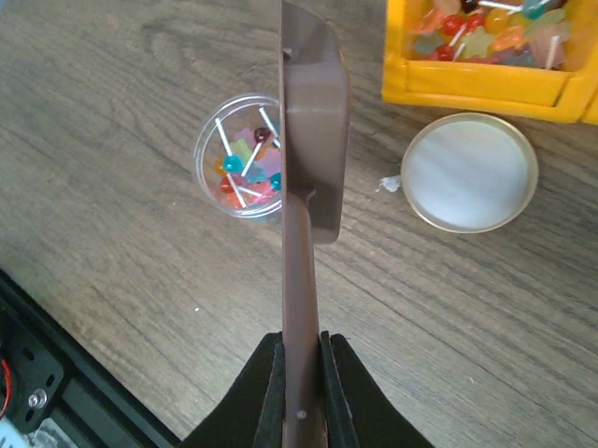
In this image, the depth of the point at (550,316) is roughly 23.0 cm.
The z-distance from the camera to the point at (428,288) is 25.2 cm.
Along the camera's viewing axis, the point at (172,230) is 31.6 cm out.
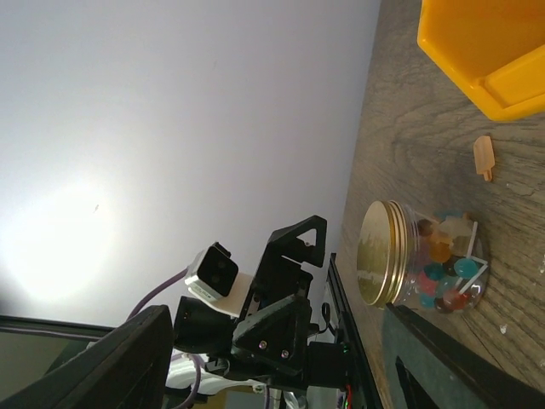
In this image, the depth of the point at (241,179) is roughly 73.4 cm.
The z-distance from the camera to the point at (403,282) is 22.4 cm.
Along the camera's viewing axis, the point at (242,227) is 76.7 cm out.
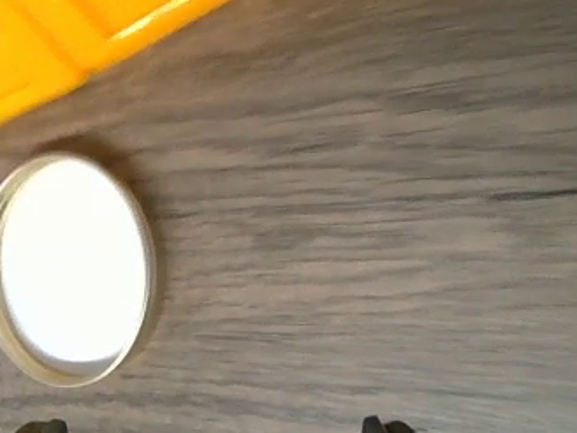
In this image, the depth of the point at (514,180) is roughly 18.8 cm.
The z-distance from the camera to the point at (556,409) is 18.5 cm.
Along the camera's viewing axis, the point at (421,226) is 19.9 cm out.
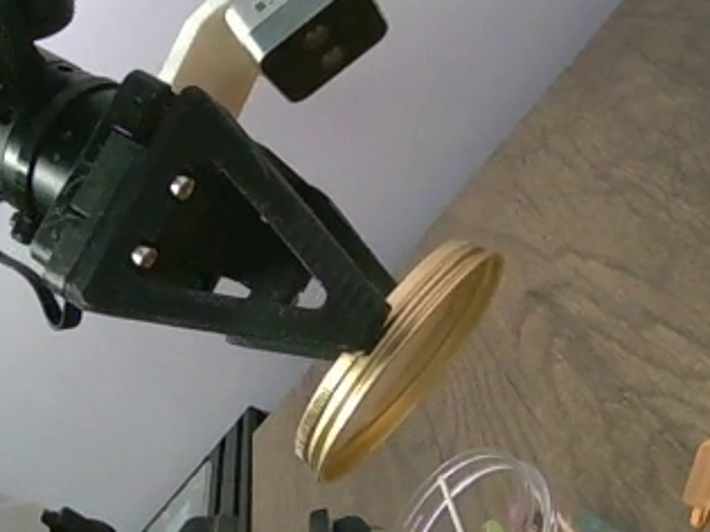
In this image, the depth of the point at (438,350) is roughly 24.1 cm.
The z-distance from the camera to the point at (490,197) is 67.4 cm.
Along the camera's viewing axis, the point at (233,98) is 29.5 cm out.
